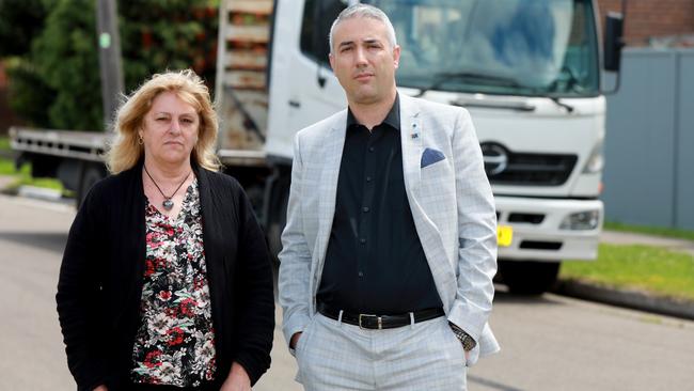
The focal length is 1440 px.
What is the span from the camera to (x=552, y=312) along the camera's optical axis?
38.6ft

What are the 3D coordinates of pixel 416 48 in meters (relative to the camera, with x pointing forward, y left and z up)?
(11.91, -0.58, 1.21)

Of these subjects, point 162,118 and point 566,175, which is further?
point 566,175

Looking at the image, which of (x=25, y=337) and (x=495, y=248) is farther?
(x=25, y=337)

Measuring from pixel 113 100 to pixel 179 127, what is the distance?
18051mm

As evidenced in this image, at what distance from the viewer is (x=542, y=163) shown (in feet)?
39.5

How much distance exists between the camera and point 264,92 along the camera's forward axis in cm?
1554

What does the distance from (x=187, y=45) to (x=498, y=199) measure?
70.7 feet

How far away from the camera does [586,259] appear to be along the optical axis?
12047 millimetres

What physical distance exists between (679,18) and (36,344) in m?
16.8

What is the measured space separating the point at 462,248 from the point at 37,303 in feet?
26.3

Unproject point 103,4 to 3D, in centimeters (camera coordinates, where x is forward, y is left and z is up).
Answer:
(2209, 373, 292)

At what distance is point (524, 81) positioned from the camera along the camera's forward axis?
39.3ft

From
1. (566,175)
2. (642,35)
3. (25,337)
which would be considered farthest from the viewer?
(642,35)

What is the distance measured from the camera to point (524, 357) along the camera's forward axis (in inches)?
369

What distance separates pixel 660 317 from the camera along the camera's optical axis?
11586 millimetres

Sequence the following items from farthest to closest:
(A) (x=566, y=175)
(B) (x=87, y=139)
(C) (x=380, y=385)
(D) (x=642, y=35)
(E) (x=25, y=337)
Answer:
(D) (x=642, y=35), (B) (x=87, y=139), (A) (x=566, y=175), (E) (x=25, y=337), (C) (x=380, y=385)

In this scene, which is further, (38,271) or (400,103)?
(38,271)

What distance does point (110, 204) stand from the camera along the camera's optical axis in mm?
4246

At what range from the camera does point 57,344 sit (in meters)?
9.75

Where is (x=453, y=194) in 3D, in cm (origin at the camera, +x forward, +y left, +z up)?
(417, -31, 0)

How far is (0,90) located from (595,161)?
4354 cm

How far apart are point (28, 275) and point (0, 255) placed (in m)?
1.81
